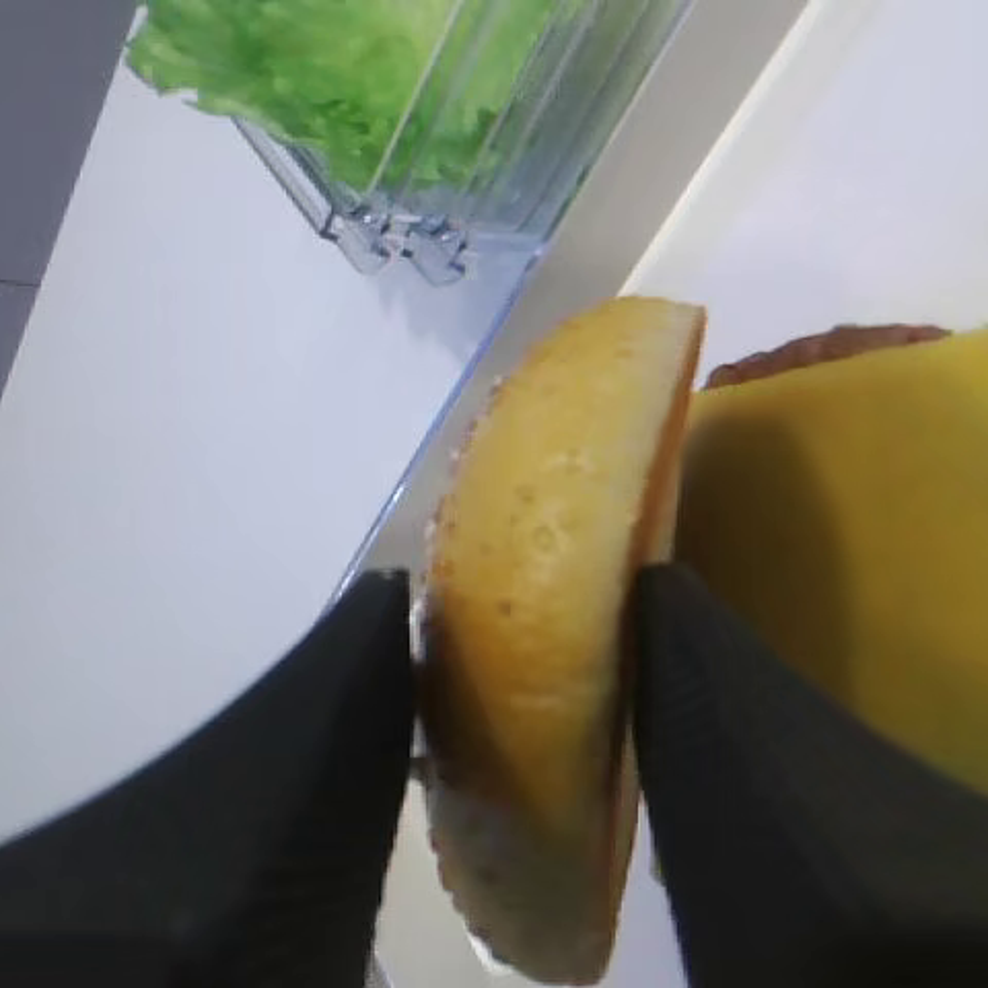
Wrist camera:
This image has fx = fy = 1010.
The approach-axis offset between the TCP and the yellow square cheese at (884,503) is 1.6 inches.
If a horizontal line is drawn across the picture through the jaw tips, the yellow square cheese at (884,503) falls above it.
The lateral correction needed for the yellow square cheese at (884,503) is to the right.
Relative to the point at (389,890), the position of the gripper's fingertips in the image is higher.
